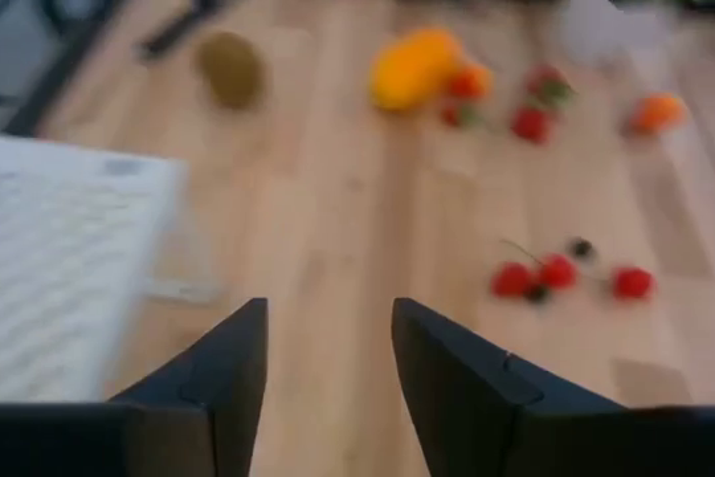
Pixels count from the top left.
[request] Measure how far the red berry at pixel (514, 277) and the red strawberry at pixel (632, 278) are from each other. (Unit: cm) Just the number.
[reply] 8.3
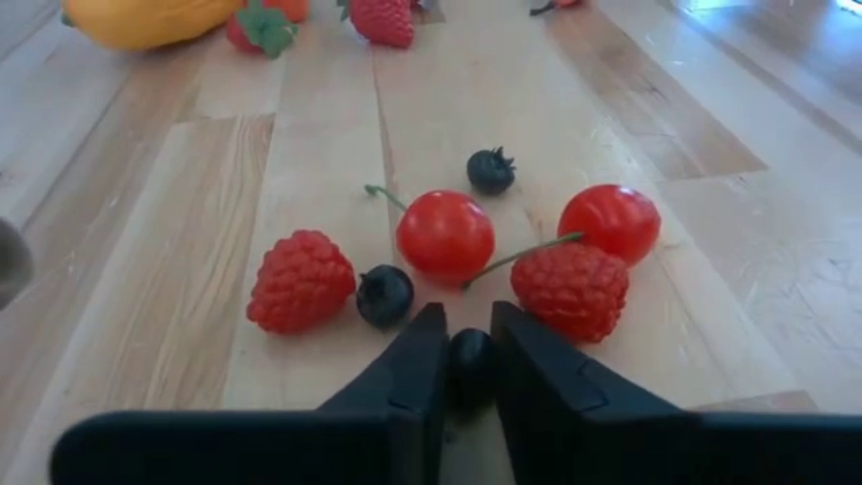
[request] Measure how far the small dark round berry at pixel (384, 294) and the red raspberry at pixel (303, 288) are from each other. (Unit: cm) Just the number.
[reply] 2.0
